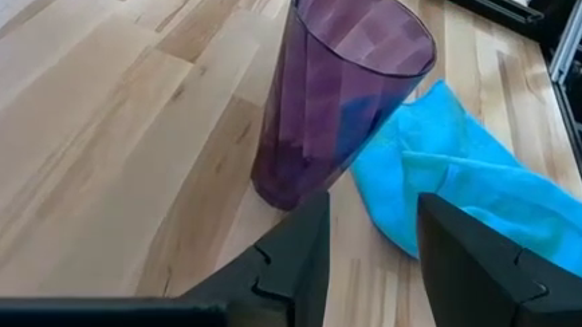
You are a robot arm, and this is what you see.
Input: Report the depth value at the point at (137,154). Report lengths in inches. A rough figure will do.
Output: 13 inches
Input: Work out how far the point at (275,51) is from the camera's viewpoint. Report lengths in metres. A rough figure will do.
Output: 0.46 metres
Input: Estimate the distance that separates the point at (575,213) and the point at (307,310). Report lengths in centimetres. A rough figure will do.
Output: 41 centimetres
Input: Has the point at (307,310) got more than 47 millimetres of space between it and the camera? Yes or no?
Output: yes
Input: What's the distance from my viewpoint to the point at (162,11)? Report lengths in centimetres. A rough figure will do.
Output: 45 centimetres
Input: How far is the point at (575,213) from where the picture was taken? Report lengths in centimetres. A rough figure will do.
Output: 38 centimetres
